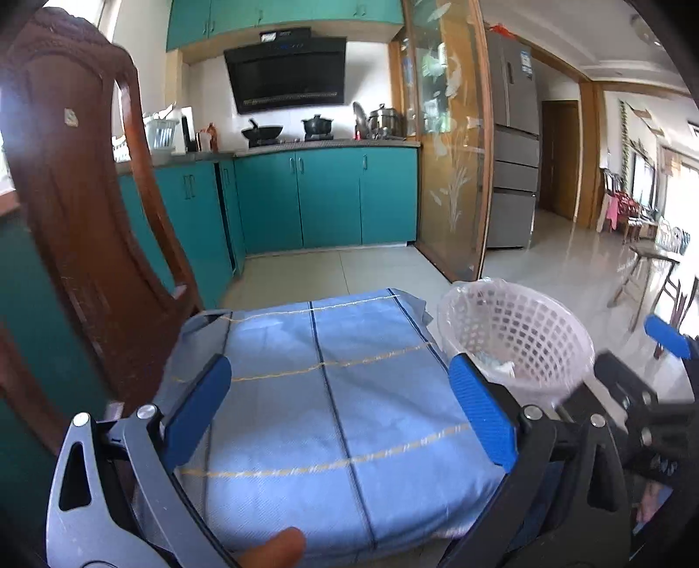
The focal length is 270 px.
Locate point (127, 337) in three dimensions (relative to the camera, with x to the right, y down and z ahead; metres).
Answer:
(-0.236, 0.064, 0.225)

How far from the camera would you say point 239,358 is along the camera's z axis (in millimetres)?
381

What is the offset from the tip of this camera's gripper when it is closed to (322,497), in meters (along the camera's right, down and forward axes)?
(-0.016, 0.172, 0.062)

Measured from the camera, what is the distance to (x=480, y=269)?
1165mm

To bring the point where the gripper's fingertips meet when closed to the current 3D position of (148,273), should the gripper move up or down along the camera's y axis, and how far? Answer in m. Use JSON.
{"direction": "up", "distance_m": 0.045}

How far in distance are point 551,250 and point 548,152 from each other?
2677 millimetres

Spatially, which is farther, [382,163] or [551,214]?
[551,214]

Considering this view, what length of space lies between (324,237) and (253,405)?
63.57 inches

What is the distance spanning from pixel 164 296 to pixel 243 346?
0.499ft

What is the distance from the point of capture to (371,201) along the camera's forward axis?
1778 millimetres

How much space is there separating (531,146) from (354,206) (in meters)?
1.530

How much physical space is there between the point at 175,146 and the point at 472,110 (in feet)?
4.535

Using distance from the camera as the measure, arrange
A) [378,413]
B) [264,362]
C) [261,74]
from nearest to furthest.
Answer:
[378,413]
[264,362]
[261,74]

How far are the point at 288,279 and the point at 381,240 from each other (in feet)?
2.468

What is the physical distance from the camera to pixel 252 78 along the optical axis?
1.517 metres

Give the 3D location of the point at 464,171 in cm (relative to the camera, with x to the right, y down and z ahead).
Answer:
(63.6, -55.5, 117.4)

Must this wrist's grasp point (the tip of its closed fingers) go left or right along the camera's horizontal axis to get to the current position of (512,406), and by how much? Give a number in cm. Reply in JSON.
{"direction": "right", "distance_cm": 5.7}

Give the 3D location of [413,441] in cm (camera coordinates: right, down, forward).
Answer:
(8.0, 17.2, 24.2)

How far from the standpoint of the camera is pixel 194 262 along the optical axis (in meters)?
0.996

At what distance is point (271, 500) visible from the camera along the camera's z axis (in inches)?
7.42

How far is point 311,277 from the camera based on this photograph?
5.173 feet

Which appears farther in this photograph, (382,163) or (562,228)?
(562,228)

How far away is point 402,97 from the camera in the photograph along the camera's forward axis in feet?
5.903

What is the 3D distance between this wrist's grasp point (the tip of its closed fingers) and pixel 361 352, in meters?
0.262

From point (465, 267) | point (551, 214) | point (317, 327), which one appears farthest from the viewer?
point (551, 214)

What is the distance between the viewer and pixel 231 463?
22.4cm

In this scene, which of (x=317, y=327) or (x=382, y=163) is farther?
(x=382, y=163)
